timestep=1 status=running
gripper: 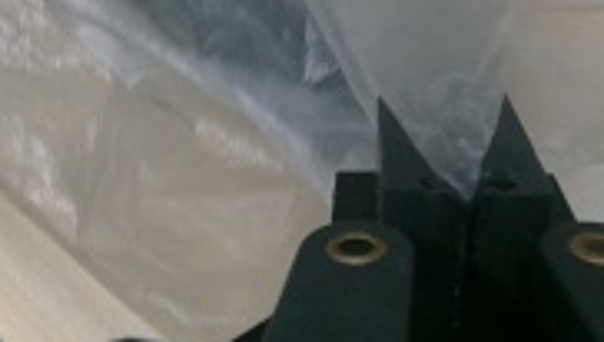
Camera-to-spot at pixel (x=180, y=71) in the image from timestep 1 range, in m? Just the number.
0.206

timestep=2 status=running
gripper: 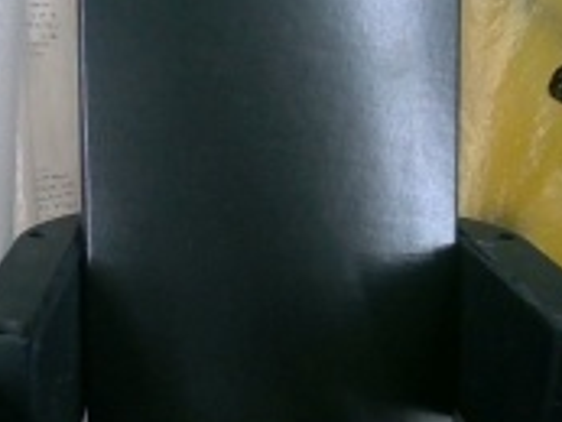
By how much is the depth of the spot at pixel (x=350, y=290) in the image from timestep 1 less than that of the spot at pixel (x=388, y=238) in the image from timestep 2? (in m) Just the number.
0.025

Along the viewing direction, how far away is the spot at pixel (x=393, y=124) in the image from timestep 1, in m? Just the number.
0.094

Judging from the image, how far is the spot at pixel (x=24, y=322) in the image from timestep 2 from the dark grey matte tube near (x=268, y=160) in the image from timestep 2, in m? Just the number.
0.037

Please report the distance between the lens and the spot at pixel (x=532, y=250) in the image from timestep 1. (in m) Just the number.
0.075

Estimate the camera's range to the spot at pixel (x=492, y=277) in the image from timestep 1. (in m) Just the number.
0.079

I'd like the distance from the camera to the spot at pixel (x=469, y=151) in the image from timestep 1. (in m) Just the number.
0.088

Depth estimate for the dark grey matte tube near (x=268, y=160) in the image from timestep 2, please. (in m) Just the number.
0.090

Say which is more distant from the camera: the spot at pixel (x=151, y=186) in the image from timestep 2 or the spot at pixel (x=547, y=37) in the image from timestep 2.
spot at pixel (x=547, y=37) in the image from timestep 2

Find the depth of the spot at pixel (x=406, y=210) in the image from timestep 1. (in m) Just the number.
0.080

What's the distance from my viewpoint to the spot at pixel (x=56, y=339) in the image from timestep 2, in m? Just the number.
0.076

